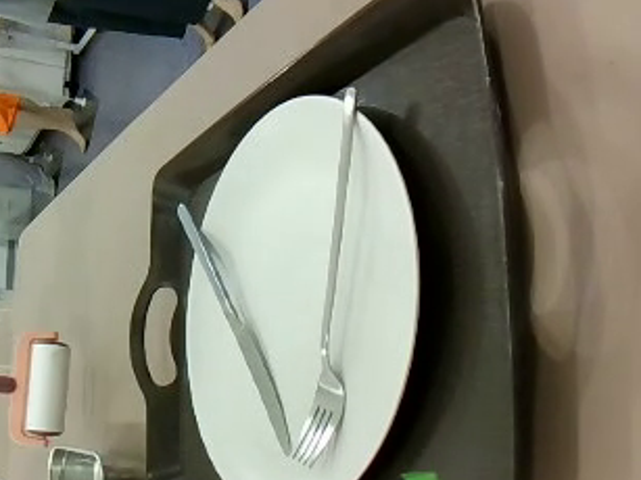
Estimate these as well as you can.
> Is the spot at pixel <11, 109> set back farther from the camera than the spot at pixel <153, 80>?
yes
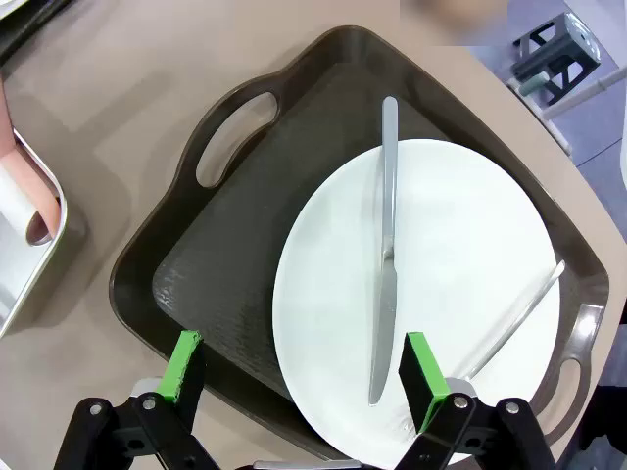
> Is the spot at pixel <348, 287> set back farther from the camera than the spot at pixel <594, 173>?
no
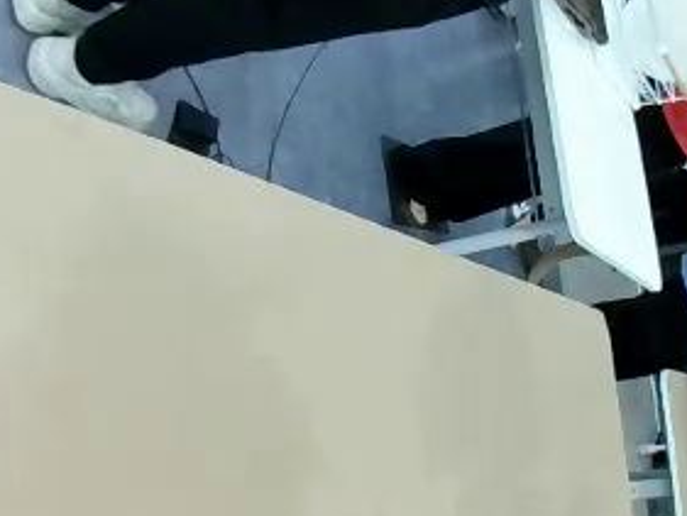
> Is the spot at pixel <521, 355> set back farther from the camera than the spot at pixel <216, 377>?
yes
